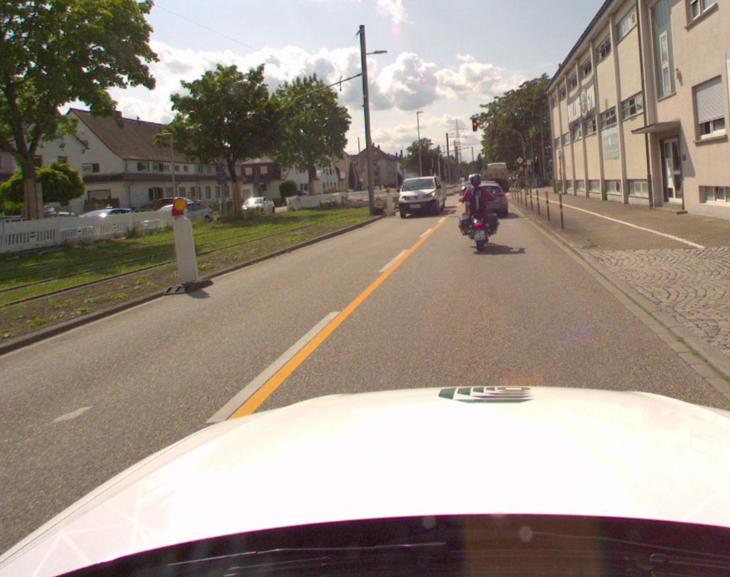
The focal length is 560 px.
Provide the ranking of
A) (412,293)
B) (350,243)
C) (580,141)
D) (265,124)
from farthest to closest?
(265,124)
(580,141)
(350,243)
(412,293)

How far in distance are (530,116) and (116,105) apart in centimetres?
5706

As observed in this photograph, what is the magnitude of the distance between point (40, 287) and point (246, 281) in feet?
16.1

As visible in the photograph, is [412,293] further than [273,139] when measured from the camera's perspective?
No

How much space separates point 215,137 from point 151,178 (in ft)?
93.2

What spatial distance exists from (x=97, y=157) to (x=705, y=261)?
58.1 m

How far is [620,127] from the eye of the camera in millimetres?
21091

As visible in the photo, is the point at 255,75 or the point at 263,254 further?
the point at 255,75

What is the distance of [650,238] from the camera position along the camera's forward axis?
1063 centimetres

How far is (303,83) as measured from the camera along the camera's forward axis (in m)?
51.1

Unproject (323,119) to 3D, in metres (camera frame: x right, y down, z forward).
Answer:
(-3.50, -14.44, 48.83)

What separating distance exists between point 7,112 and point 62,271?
952 cm

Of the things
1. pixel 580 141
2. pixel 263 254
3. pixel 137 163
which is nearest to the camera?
pixel 263 254

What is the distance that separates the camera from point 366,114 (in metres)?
29.3

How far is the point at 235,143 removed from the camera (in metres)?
35.1

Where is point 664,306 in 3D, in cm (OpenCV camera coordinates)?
(332, 24, 589)

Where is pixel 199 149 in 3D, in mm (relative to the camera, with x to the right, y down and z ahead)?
(-10000, -8641, 36490)

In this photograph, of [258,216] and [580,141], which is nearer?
[580,141]

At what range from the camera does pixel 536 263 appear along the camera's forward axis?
9.69 m

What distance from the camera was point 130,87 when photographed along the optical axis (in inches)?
948

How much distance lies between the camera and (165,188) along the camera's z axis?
6322cm

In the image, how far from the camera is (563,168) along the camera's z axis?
3782 centimetres

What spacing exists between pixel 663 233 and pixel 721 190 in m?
3.48
